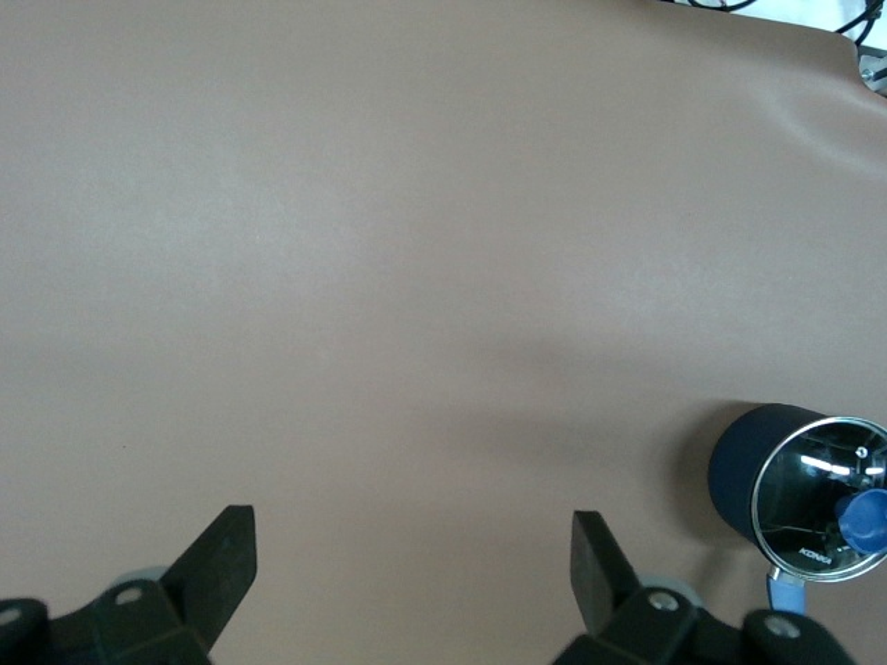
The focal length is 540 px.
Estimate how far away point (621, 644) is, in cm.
8.9
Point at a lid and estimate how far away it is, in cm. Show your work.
Pixel: (833, 460)
Endpoints: (819, 421), (819, 579)
Size in pixels = 579 - 421 = 158 px
Physical size ≈ 15.8 cm
Distance from the camera = focal length · physical size / size in pixels = 540 · 15.8 / 158 = 54.0 cm
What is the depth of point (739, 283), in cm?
59.3
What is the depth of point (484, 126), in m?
0.55
